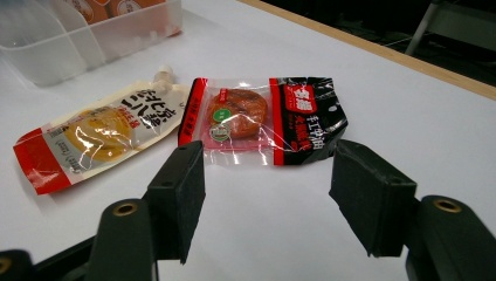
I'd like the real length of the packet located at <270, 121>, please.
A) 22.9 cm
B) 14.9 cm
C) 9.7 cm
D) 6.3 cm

B) 14.9 cm

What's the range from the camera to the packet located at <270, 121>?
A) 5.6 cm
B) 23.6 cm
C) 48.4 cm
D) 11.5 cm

B) 23.6 cm

